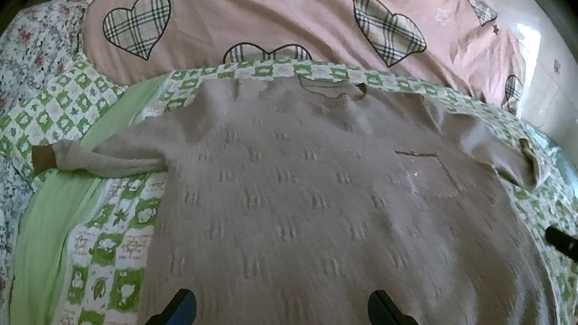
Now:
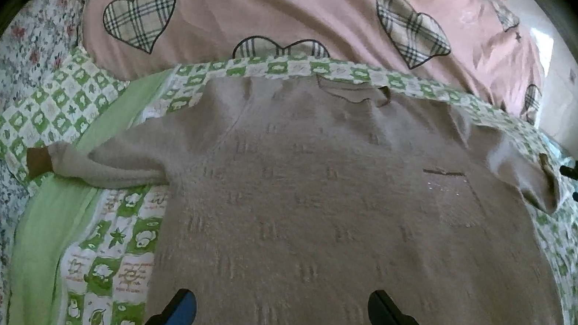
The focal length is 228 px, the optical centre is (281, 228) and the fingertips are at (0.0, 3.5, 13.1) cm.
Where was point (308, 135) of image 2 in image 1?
[289, 126]
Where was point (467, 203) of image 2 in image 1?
[439, 178]
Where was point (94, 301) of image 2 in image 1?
[98, 271]
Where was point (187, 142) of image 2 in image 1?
[184, 134]
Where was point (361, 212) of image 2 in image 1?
[335, 185]
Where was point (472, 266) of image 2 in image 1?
[446, 231]
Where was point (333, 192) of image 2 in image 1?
[310, 169]
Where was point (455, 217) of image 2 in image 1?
[427, 190]
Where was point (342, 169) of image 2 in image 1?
[319, 152]
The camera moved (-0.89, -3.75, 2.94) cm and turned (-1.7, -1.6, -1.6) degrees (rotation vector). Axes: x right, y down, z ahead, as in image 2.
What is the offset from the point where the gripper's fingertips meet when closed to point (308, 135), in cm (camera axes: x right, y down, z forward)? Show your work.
Same point in image 1: (289, 126)
Lens distortion: too large to triangulate
Depth ≈ 26.1 cm
Right of the camera ≈ 3.3 cm
Down from the camera ≈ -11.3 cm
Offset = (right, down, depth) - fingertips = (3.3, -11.3, 26.1) - (0.0, 3.5, 13.1) = (3.3, -14.8, 13.0) cm
Would closing now pinch that exact spot? no
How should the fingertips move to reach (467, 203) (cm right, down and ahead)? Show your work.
Same point in image 1: (439, 178)
Lens distortion: too large to triangulate
Depth ≈ 21.8 cm
Right of the camera ≈ 23.7 cm
Down from the camera ≈ -3.2 cm
Offset = (right, down, depth) - fingertips = (23.7, -3.2, 21.8) - (0.0, 3.5, 13.1) = (23.7, -6.7, 8.7) cm
Would closing now pinch that exact spot? no
